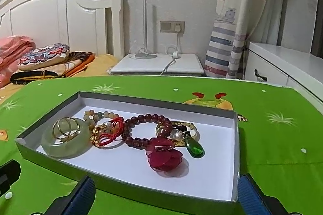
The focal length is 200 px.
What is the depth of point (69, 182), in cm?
21.6
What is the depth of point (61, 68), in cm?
102.5
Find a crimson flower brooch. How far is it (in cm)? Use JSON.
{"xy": [166, 159], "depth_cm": 22.7}
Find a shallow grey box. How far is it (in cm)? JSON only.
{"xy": [130, 195], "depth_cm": 19.4}
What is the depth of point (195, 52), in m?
1.40
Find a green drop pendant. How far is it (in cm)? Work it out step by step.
Position in the image: (195, 149)
Edges: (187, 135), (200, 157)
Size in pixels = √((200 - 187)² + (157 - 135)²) = 26 px
True size ≈ 3.5 cm
Distance from the camera = focal length × true size / size in pixels = 200 × 3.5 / 26 = 26.9 cm
